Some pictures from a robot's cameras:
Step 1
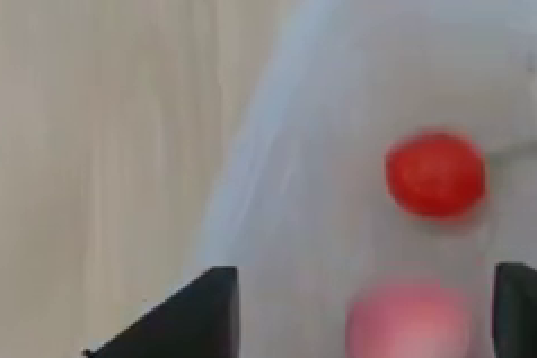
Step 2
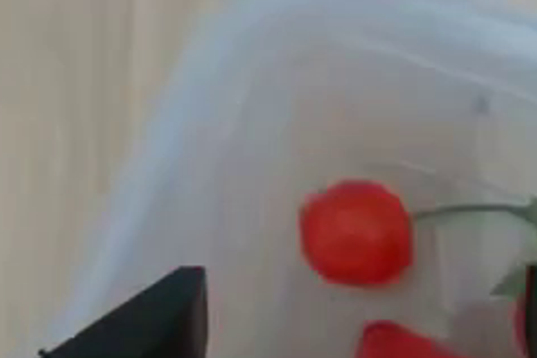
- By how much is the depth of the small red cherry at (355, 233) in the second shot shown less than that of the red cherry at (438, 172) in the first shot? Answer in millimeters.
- 25 mm
